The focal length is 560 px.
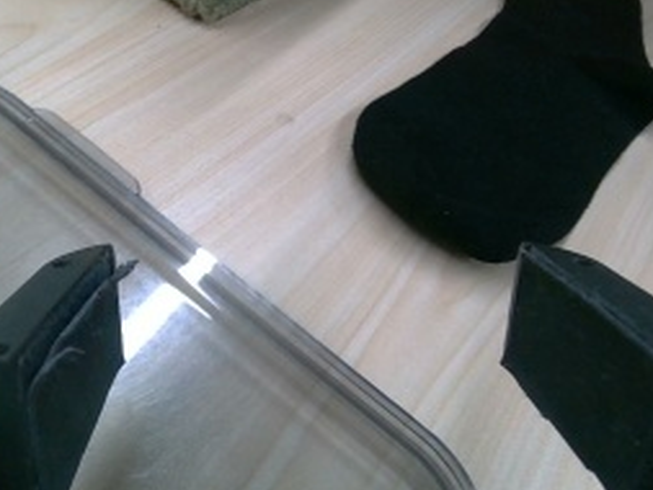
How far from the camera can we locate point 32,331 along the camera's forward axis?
65 mm

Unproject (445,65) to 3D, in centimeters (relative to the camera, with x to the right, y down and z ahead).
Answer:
(4.8, -7.5, 23.9)

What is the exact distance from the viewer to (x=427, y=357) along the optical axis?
16.2 centimetres

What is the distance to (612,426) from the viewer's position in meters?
0.076

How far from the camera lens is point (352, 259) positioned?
173 millimetres

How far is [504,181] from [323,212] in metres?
0.070

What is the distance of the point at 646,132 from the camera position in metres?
0.263

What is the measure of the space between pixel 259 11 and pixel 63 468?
20.0cm

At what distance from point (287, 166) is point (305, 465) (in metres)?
0.094

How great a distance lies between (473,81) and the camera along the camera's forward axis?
0.780ft

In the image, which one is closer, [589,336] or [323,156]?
[589,336]

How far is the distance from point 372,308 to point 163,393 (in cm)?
6.5

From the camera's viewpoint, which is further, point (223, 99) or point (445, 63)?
point (445, 63)

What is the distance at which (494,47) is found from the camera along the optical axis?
10.13 inches

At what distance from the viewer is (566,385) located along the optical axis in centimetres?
8.6

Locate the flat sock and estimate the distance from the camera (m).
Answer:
[512,127], 0.227 m

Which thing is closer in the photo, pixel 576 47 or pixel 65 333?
pixel 65 333

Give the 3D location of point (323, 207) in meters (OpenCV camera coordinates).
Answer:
(-0.001, -0.012, 0.180)
